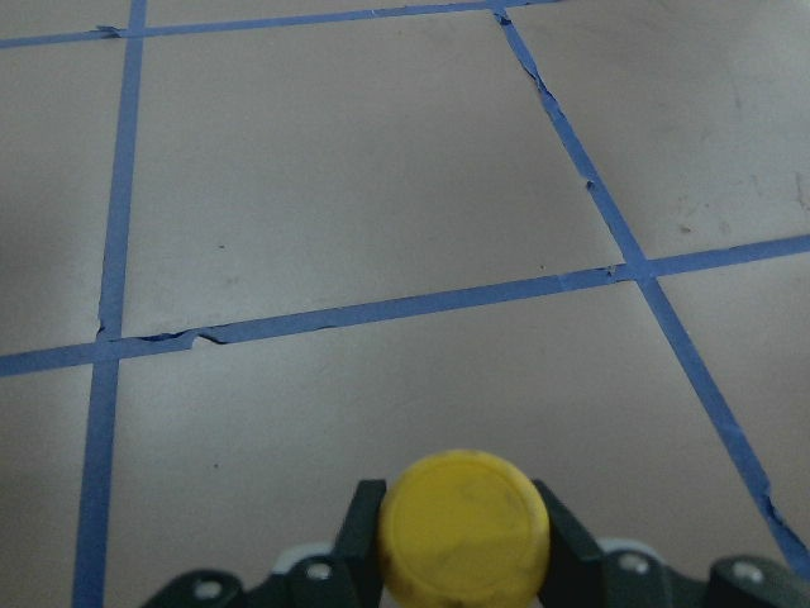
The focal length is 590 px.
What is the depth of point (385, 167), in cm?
31.5
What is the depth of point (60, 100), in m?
0.340
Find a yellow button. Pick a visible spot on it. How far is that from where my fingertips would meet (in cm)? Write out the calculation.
Where the fingertips would meet: pixel (451, 520), depth ~ 16.0 cm
Yellow button: pixel (462, 516), depth ~ 13.1 cm
Forward = object depth - fingertip depth = 13.1 - 16.0 = -2.9 cm
Right of the fingertips ~ 0.1 cm
Down from the fingertips ~ -1.2 cm
Straight-line distance = sqrt(forward**2 + right**2 + down**2) = sqrt((-2.9)**2 + 0.1**2 + (-1.2)**2) = 3.1 cm
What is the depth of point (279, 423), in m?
0.230
